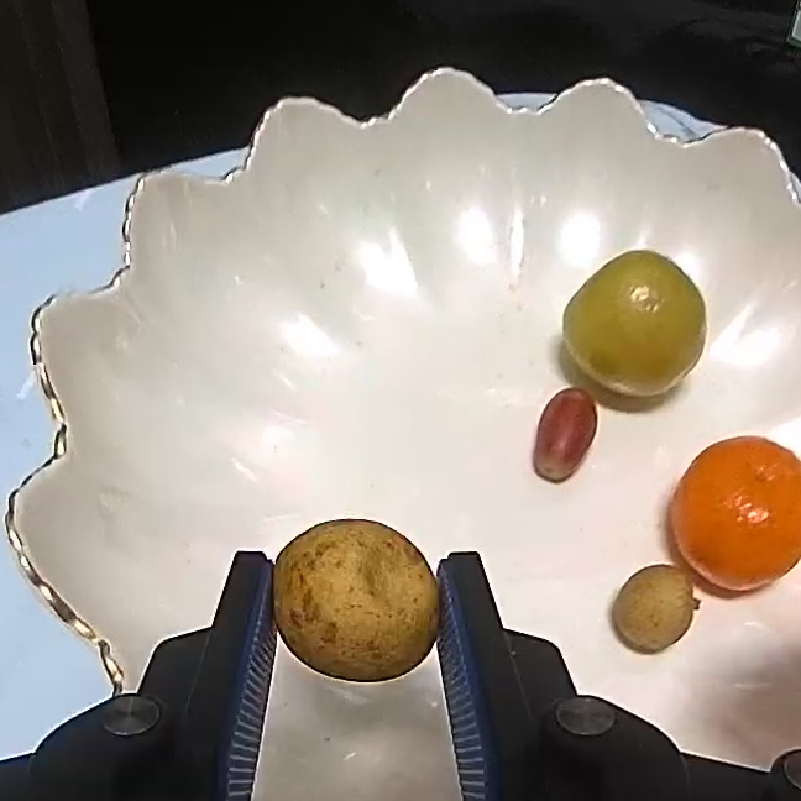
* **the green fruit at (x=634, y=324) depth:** 9 in
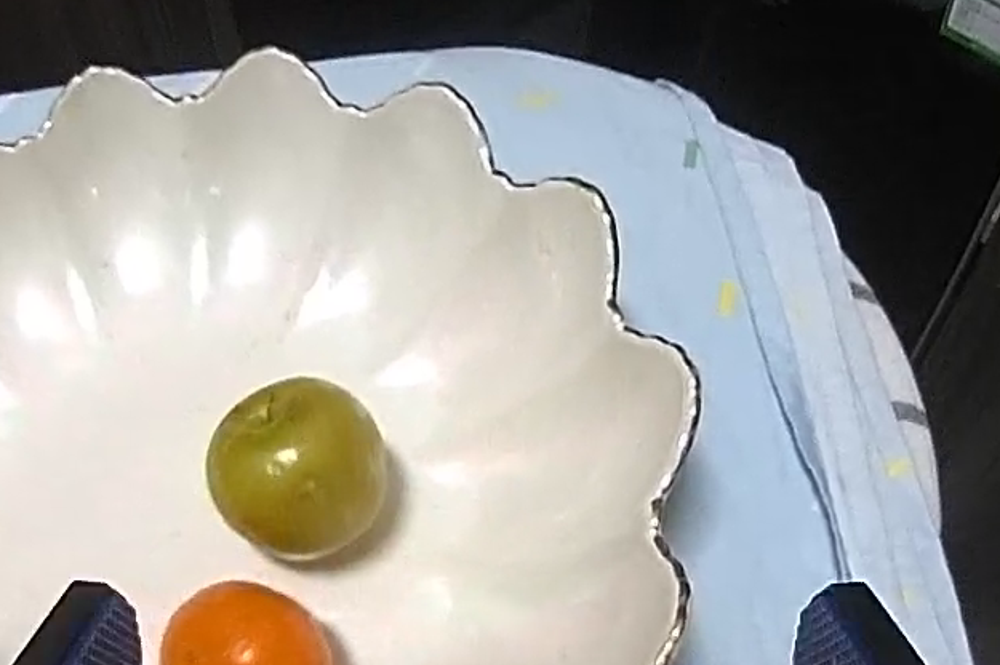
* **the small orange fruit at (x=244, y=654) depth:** 9 in
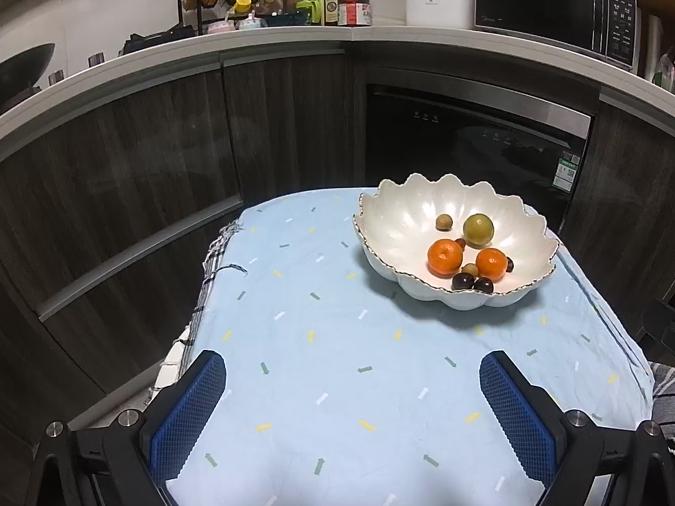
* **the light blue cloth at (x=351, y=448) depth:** 9 in
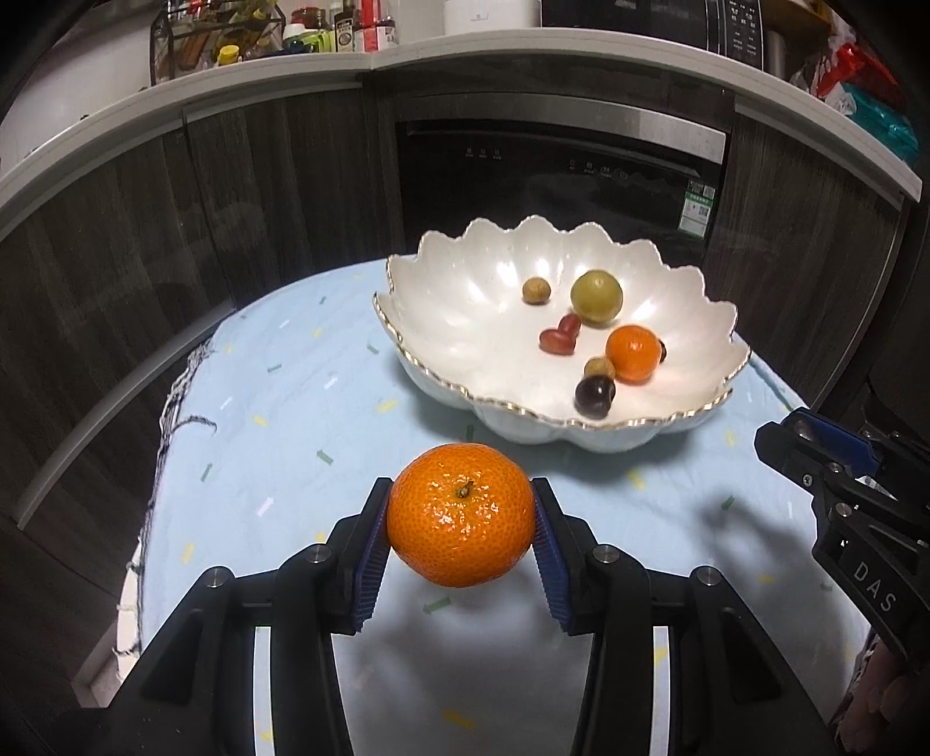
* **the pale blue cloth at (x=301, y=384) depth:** 11 in
